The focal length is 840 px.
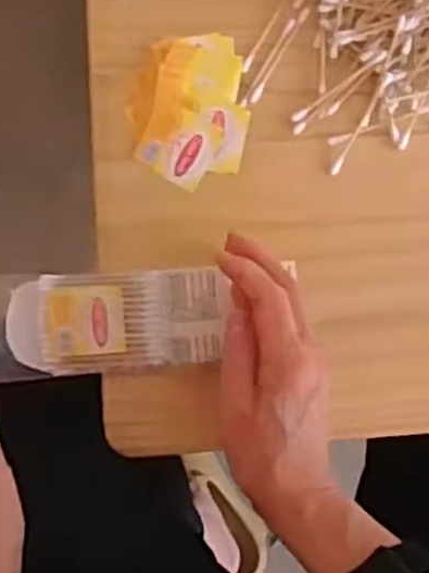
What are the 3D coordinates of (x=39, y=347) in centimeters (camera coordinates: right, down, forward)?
(-10.1, 3.5, 50.0)

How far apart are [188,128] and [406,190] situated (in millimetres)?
141

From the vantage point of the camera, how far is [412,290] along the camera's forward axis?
51.8 centimetres

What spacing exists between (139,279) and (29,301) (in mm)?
65

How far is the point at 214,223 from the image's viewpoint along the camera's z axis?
1.695ft

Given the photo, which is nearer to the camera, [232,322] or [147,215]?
[232,322]

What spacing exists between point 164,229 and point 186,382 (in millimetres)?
93

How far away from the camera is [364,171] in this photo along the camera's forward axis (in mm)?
517

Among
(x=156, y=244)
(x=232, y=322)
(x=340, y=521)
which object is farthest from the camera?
(x=156, y=244)

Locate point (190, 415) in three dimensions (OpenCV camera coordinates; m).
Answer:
(-0.014, 0.076, 0.494)

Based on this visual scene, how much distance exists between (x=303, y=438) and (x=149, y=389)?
112 mm

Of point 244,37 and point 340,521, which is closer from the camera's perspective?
point 340,521

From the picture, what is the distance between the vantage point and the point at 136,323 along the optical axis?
502 millimetres

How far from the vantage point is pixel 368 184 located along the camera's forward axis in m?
0.517

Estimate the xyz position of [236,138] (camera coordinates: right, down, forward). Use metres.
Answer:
(0.014, -0.091, 0.514)

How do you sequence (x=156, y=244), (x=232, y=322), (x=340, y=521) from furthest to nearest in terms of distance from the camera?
1. (x=156, y=244)
2. (x=232, y=322)
3. (x=340, y=521)

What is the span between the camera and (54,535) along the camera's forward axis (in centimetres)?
68.1

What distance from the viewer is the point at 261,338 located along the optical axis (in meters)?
0.451

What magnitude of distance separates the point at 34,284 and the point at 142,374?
83 millimetres

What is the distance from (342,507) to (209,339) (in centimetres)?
13.7

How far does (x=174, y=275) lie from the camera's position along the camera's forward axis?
508 millimetres

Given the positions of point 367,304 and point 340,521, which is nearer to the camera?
point 340,521

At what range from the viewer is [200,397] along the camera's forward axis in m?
0.492
